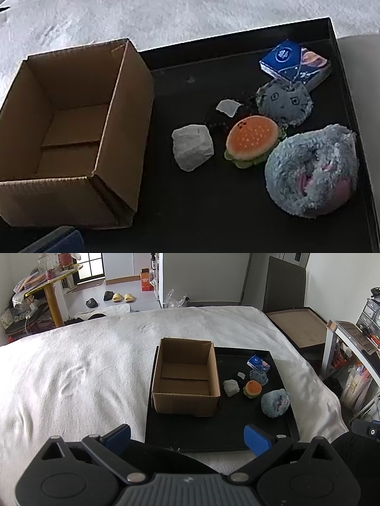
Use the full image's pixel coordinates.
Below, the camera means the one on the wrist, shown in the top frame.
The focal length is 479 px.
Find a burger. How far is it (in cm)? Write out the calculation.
Location: (251, 140)
Edge pixels: (232, 163), (268, 118)
Apparent span = √((268 − 232)² + (163 − 118)²) = 58 px
Physical span ≈ 5.7 cm
Distance from the camera = focal length × physical span / apparent span = 479 × 5.7 / 58 = 47.1 cm
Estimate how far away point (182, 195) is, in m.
0.465
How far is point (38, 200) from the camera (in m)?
0.413
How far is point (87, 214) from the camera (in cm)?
42.6
